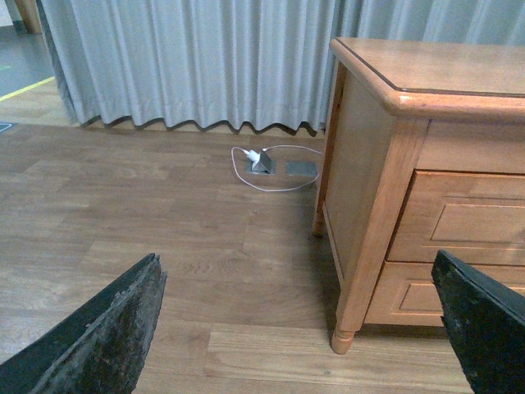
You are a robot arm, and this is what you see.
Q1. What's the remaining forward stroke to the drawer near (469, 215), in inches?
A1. 11.3 in or so.

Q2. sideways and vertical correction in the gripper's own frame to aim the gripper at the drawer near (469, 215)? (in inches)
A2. You'd move 10.5 in to the right and 6.4 in down.

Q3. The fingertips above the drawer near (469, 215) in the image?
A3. No.

